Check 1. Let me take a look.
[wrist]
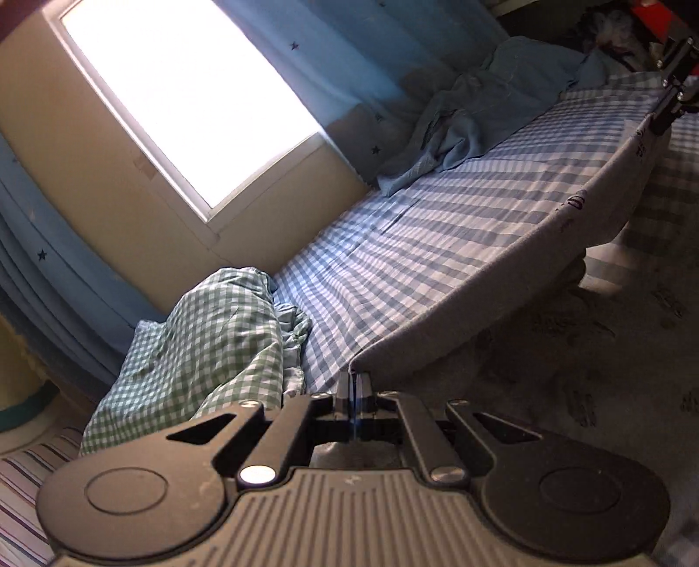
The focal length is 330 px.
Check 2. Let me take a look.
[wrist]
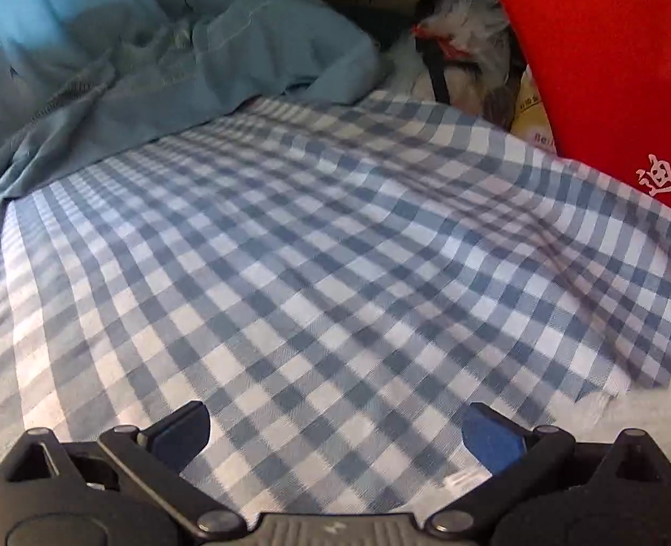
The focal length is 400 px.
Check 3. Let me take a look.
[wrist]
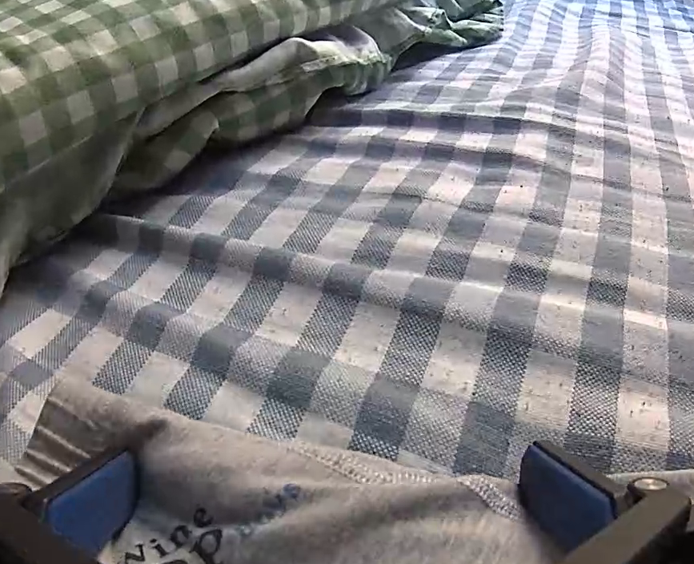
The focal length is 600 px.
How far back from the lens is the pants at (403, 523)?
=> 118 mm
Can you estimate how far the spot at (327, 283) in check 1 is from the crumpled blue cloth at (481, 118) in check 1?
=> 711 mm
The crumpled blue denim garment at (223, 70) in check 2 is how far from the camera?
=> 715 mm
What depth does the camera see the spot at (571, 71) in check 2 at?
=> 325 mm
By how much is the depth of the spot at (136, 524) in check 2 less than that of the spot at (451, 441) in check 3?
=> 112 mm
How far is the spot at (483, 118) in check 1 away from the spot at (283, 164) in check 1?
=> 685 mm
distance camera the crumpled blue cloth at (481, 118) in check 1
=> 844 mm
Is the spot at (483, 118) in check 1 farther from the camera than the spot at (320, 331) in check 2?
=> yes
